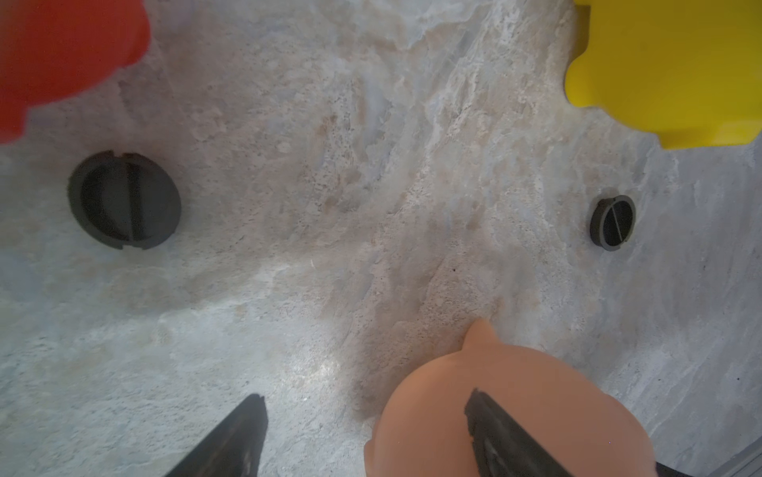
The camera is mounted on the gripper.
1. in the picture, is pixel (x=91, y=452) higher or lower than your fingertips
lower
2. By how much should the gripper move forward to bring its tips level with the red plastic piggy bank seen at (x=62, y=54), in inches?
about 0.5 inches
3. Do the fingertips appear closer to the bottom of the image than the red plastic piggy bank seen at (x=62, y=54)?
yes
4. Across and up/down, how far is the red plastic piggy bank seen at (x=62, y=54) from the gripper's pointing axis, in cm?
left by 7.1 centimeters / up by 9.8 centimeters
